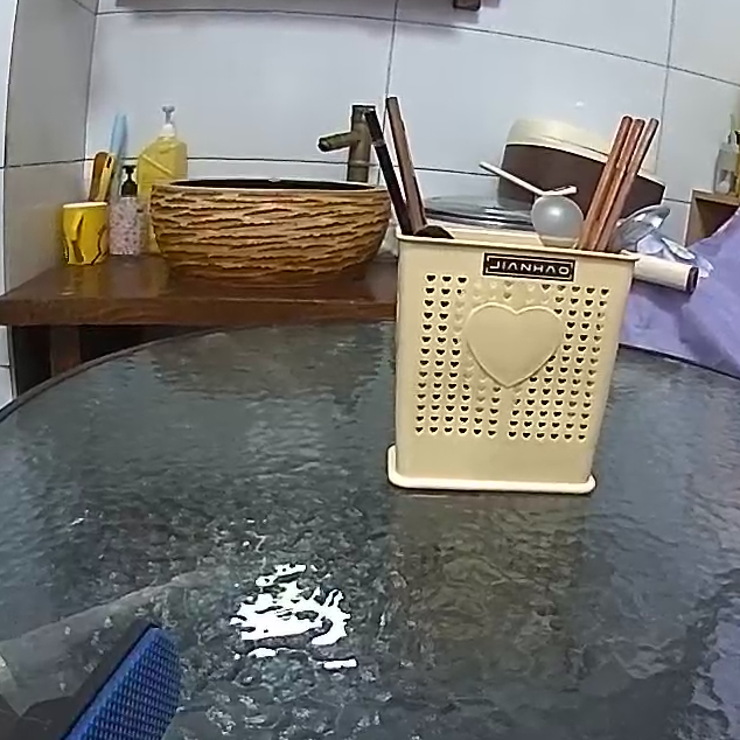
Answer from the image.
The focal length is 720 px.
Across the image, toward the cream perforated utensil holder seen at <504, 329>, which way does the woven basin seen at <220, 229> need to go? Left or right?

Right

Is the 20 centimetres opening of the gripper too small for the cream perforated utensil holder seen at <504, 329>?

No

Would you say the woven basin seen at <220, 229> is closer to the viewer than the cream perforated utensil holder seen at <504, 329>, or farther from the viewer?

Farther

